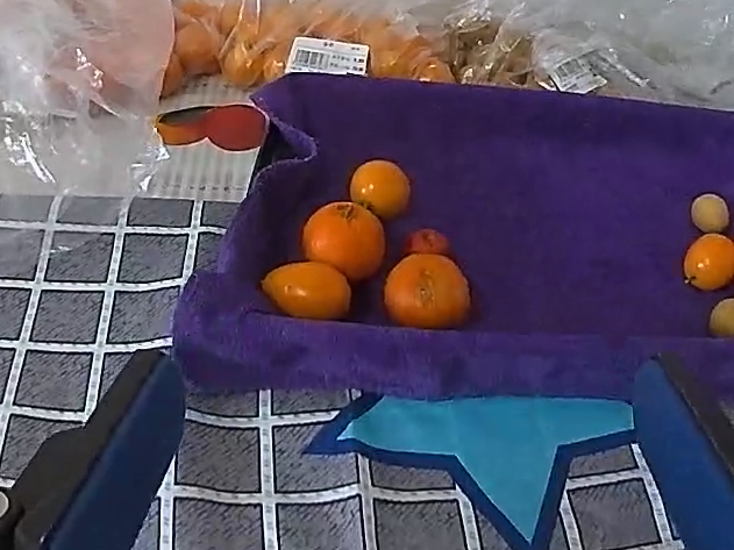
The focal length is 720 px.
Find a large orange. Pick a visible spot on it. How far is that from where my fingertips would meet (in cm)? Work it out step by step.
Where the fingertips would meet: at (408, 360), depth ≈ 13.1 cm
Large orange: at (340, 234), depth ≈ 35.0 cm
Forward = object depth − fingertip depth = 35.0 − 13.1 = 21.9 cm
Right of the fingertips ≈ -3.4 cm
Down from the fingertips ≈ -0.5 cm
Distance = √(forward² + right² + down²) = √(21.9² + (-3.4)² + (-0.5)²) = 22.2 cm
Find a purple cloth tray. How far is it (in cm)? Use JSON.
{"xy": [560, 201], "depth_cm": 43.0}
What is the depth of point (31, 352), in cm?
31.1
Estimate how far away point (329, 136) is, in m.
0.45
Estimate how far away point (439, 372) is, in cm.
31.0
